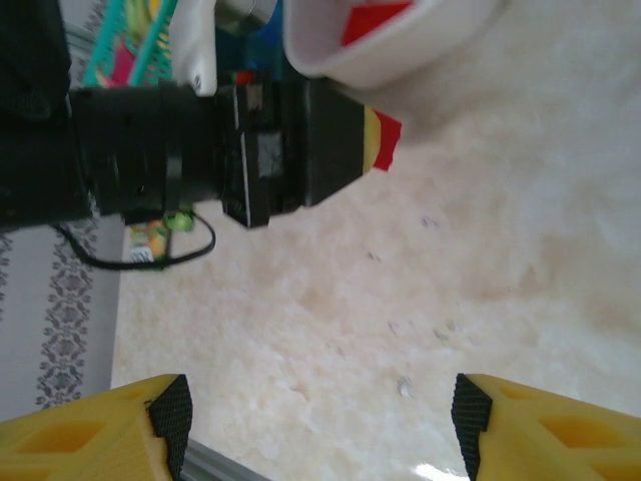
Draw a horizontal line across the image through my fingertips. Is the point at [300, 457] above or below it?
Below.
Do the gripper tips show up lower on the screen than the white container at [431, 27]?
Yes.
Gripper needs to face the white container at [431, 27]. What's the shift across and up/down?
6.8 cm right and 8.8 cm up.
